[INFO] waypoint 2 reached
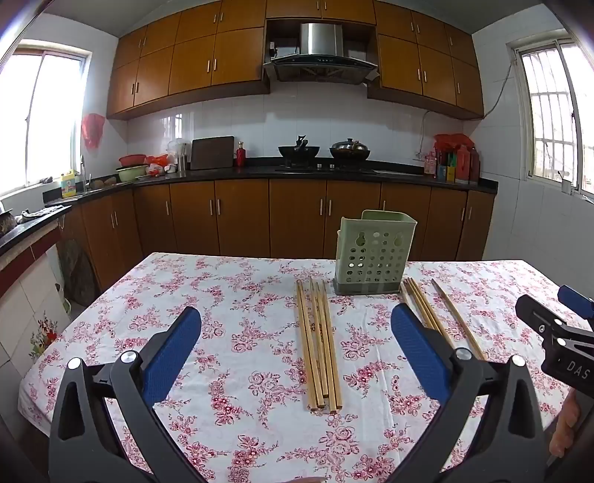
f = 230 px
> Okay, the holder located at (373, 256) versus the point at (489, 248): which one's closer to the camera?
The holder located at (373, 256).
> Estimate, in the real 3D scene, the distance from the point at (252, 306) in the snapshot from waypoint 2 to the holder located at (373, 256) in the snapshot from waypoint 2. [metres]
0.219 meters.
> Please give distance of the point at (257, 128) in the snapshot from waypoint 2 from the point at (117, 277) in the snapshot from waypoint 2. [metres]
1.667 meters.
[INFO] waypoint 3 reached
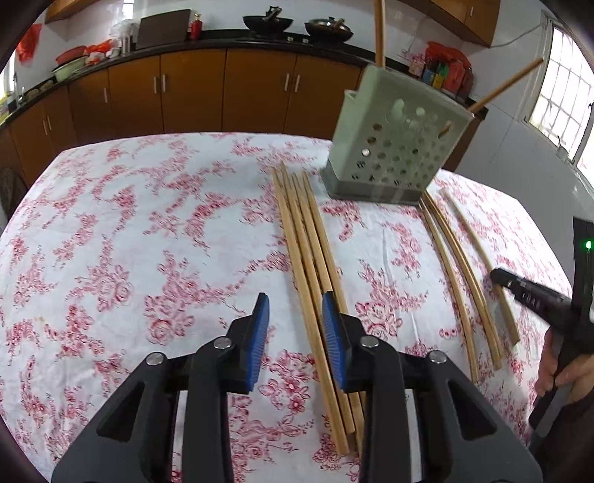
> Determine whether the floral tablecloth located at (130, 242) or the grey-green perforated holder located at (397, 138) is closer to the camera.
The floral tablecloth.
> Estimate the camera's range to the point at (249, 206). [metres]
0.205 meters.
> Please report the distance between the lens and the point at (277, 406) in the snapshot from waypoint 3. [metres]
0.105 meters.
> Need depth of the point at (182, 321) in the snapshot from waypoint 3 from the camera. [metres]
0.127 meters.
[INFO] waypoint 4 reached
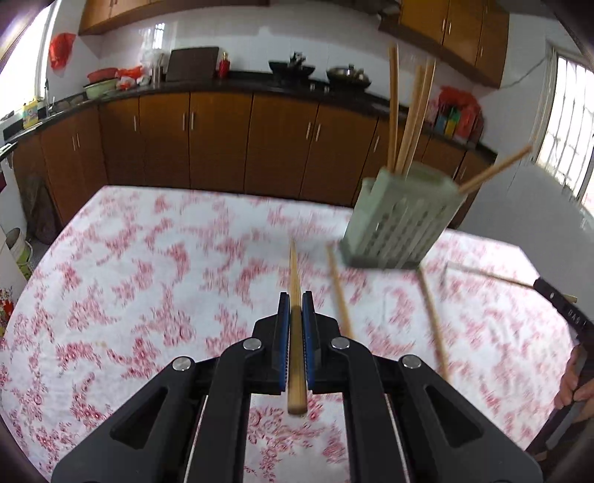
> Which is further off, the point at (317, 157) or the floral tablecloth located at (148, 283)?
The point at (317, 157).
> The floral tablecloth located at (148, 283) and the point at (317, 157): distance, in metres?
1.287 meters.
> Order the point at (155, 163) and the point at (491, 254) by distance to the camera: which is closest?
The point at (491, 254).
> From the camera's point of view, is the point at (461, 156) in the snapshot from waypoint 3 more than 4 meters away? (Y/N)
N.
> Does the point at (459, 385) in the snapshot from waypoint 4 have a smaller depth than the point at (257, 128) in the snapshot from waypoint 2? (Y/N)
Y.
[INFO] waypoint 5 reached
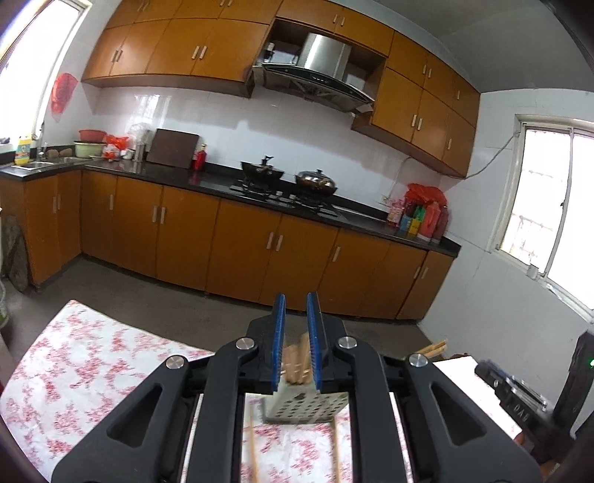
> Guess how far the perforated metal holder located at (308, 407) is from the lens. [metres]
0.274 meters.
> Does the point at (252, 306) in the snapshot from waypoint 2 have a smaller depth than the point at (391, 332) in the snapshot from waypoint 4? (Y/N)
N.
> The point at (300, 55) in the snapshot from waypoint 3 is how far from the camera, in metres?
0.911 meters.
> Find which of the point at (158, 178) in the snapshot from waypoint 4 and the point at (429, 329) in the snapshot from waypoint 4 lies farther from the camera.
The point at (158, 178) in the snapshot from waypoint 4.
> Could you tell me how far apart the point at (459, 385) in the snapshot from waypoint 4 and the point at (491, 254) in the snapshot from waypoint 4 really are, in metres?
0.423 meters.
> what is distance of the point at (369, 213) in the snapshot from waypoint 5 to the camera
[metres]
1.989 meters.
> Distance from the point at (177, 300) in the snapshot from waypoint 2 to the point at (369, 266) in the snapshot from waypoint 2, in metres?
0.340 meters.
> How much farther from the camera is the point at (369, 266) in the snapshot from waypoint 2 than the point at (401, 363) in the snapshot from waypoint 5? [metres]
0.310 meters.
